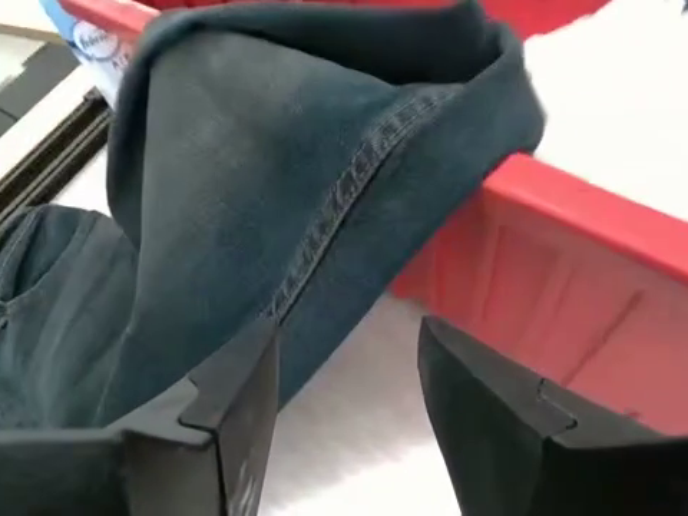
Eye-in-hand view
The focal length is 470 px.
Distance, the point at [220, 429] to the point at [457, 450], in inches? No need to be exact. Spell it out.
Two inches.
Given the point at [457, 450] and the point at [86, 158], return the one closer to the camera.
The point at [457, 450].
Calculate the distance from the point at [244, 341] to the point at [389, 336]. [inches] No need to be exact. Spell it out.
Eleven inches.
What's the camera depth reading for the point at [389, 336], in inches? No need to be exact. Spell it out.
Fourteen inches.
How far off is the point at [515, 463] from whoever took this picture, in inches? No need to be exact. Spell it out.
Three inches.
